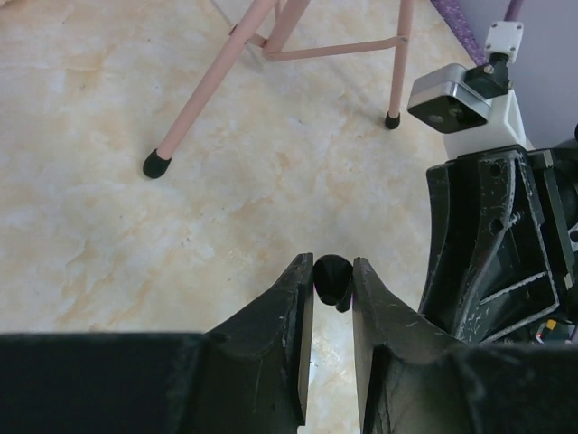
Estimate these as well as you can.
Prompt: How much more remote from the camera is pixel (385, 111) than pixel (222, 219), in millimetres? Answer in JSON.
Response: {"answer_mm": 126}

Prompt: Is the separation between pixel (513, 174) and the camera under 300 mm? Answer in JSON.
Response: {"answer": true}

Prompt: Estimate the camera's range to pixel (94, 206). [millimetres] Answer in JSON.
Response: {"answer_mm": 361}

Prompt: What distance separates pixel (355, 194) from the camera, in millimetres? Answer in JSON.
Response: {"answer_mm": 470}

